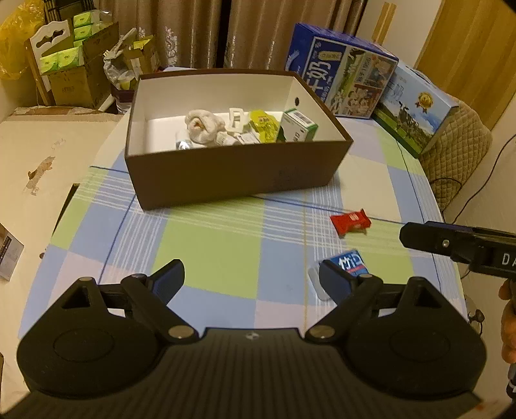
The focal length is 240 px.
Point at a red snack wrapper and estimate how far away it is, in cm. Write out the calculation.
Position in the image: (351, 221)
Edges: (349, 212), (353, 232)
Apparent size = √((353 − 349)² + (232 − 212)²) = 20 px
True size ≈ 3.5 cm
Depth = focal length × true size / apparent size = 240 × 3.5 / 20 = 42.0 cm
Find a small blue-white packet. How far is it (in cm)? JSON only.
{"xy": [350, 263], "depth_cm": 32.6}
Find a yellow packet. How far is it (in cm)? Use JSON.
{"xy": [264, 124], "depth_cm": 50.2}
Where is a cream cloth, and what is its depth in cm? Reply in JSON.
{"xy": [202, 127], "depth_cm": 44.3}
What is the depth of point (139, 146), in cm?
37.9
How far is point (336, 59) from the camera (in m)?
0.457
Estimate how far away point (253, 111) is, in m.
0.511
